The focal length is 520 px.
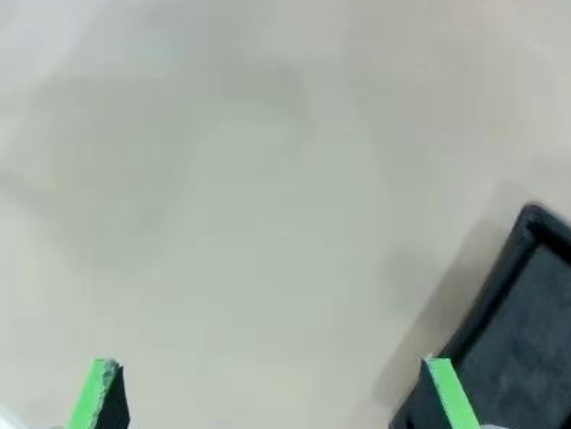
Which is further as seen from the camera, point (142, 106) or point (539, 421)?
point (142, 106)

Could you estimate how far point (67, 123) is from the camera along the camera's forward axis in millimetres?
404

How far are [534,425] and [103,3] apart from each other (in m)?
0.493

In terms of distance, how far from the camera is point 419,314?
36.0cm

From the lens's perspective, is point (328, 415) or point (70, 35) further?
point (70, 35)

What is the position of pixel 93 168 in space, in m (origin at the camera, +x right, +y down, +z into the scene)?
(-0.153, -0.037, 0.397)

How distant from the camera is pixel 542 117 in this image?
0.372 metres

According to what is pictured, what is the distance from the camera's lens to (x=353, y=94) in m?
0.387

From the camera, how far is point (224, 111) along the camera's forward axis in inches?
15.50

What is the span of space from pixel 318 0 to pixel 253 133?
125 mm

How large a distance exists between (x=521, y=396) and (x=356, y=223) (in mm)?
177

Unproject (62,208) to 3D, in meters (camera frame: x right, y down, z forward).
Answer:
(-0.179, -0.005, 0.394)

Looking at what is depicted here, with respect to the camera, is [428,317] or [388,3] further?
[388,3]

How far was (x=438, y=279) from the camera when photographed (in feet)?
1.188

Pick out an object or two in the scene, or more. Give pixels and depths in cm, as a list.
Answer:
- tray [544, 344]: 34.0 cm

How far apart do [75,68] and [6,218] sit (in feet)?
0.466

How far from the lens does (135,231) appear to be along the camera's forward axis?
1.268 ft

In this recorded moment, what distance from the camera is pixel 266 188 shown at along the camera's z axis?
0.382 metres
